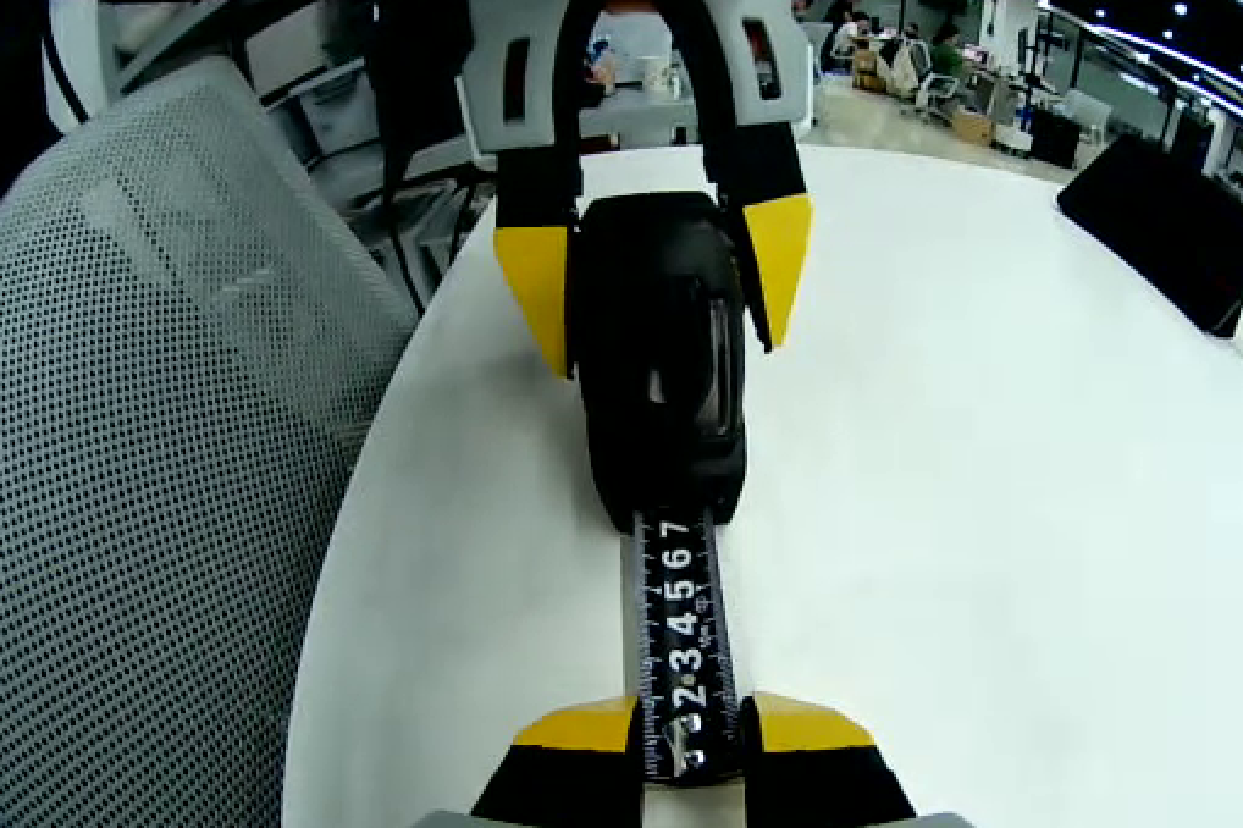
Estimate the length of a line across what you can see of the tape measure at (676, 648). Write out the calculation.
Physical span ≈ 2.3 cm
Opposite edges: (638, 652), (728, 645)
Apparent span = √((728 - 638)² + (652 - 645)²) = 90 px
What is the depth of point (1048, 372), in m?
0.213
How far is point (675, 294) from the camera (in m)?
0.122
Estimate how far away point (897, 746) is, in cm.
11.4
